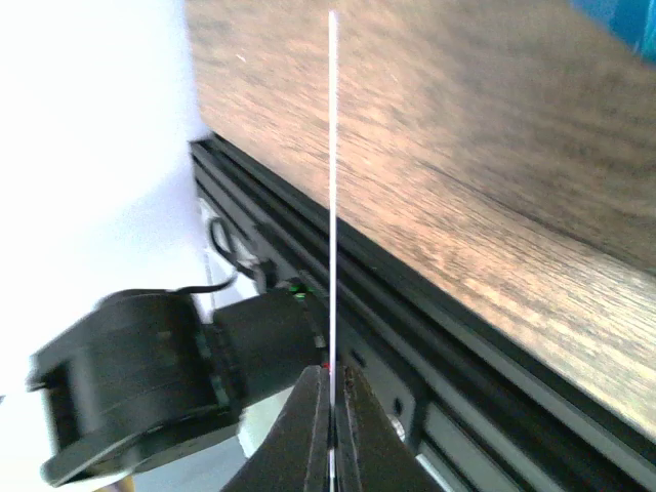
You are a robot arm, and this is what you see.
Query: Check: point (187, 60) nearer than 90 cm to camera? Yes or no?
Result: yes
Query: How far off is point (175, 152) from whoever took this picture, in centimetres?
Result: Roughly 47.4 cm from the viewpoint.
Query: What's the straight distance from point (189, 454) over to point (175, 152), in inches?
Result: roughly 14.4 in
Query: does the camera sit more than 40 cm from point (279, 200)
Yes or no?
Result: no
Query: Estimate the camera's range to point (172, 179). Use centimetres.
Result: I'd say 48.8 cm.
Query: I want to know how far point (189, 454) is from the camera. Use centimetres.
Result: Point (189, 454) sits about 20.0 cm away.
